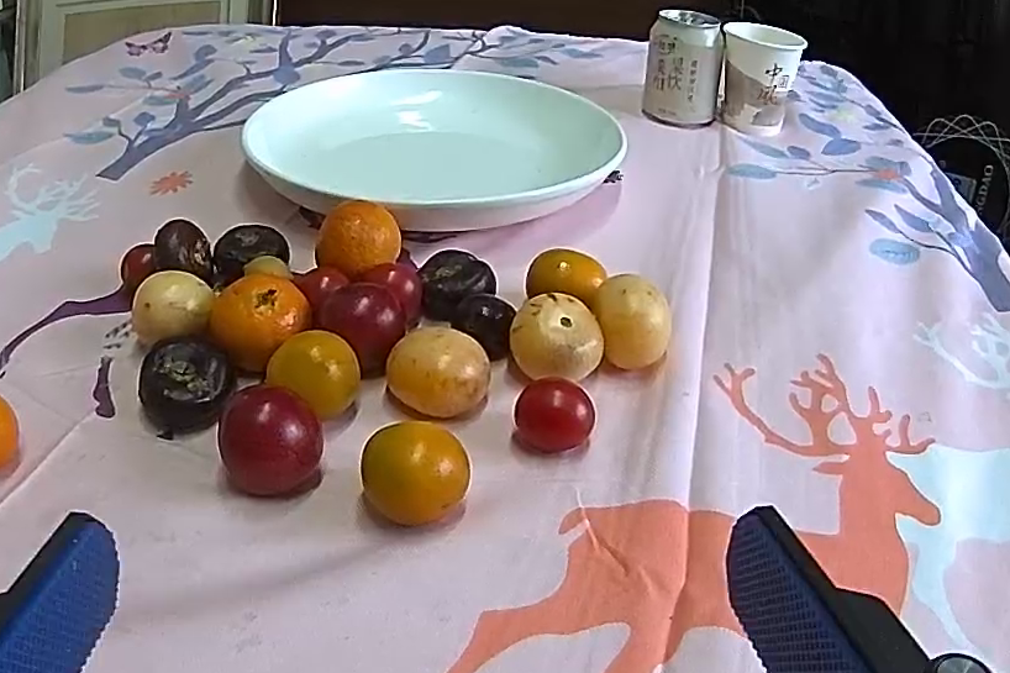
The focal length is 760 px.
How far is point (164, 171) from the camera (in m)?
0.53
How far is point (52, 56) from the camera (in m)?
1.46
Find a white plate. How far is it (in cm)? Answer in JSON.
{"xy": [458, 150], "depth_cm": 53.6}
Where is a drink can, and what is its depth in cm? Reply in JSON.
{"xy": [684, 43], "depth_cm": 56.5}
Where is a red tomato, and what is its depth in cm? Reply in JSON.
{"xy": [555, 411], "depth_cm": 29.0}
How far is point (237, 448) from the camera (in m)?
0.27
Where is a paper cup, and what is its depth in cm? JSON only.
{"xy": [761, 54], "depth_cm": 54.4}
